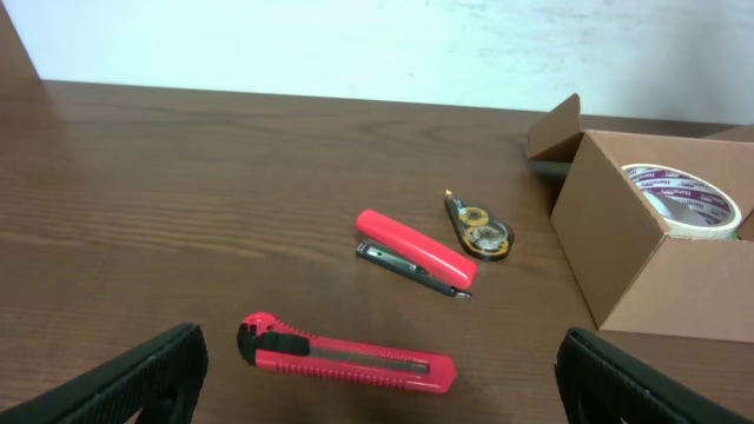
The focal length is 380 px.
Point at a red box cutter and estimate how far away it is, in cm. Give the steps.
Pixel: (278, 348)
Edge pixels: (239, 334), (449, 385)
Size in the image = √((449 − 239)² + (385 − 334)²) = 216 px
Real size ≈ 14.0 cm
Distance = focal length × real size / size in the image = 380 × 14.0 / 216 = 24.6 cm
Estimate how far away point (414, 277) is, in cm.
30.9
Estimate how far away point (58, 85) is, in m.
0.582
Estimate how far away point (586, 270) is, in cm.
31.0
